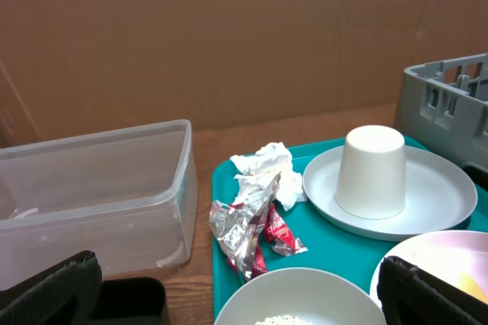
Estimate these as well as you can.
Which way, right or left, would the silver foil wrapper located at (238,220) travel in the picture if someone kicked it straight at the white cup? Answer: Right
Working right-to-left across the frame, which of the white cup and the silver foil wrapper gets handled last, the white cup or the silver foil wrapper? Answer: The silver foil wrapper
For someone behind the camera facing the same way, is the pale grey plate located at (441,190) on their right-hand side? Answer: Yes
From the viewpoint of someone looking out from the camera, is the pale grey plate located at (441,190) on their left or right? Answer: Right
